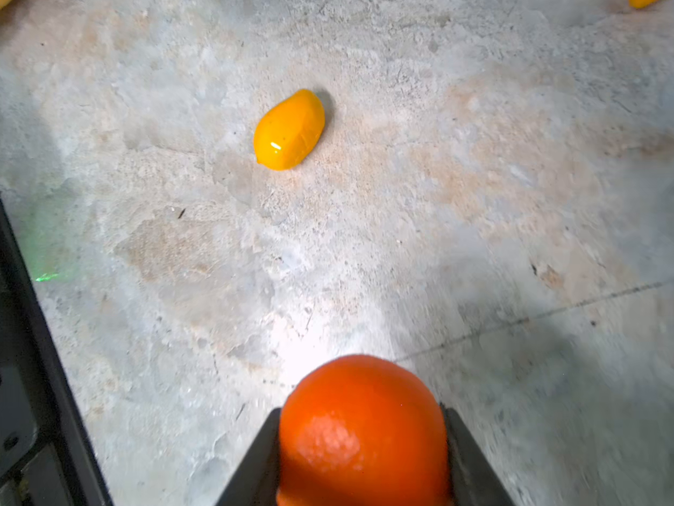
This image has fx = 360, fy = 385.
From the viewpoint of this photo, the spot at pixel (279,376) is 172 mm away.
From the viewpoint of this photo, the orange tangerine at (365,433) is 76 mm away.
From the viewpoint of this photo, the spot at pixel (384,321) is 159 mm away.
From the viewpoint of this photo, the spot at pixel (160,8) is 225 mm away.
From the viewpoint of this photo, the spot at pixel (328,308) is 168 mm away.
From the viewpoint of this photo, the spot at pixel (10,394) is 204 mm away.
